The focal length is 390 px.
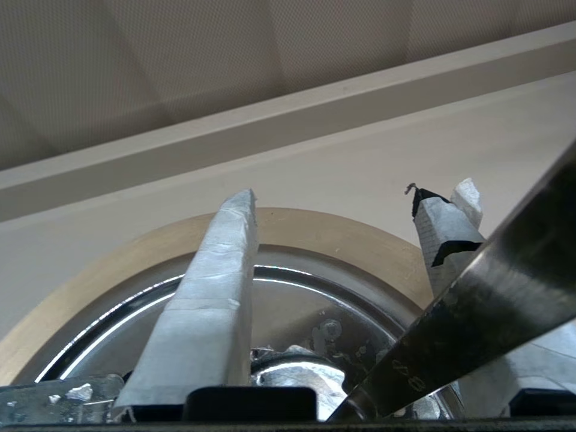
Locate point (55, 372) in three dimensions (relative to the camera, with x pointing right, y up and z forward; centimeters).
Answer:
(-11.1, -7.5, 18.9)

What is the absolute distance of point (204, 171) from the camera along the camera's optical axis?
245 mm

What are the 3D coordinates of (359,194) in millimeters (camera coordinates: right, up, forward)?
(40, 12, 215)

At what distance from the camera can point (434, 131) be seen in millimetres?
226

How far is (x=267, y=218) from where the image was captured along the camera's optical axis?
0.21m

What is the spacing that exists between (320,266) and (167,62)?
0.456ft

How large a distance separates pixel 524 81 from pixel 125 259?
25.8 centimetres

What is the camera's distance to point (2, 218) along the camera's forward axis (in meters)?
0.25

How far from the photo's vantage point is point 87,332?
0.20 meters

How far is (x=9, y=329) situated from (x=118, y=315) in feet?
0.21

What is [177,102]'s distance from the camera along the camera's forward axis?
0.790ft

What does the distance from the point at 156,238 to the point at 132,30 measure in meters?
0.11

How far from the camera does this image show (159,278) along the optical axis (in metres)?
0.20

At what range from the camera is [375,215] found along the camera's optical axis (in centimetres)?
20.8

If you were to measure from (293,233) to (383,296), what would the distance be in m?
0.06

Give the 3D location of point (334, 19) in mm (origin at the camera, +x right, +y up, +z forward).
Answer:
(27, 111, 217)

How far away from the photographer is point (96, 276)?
8.37 inches

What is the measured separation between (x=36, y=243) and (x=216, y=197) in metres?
0.11
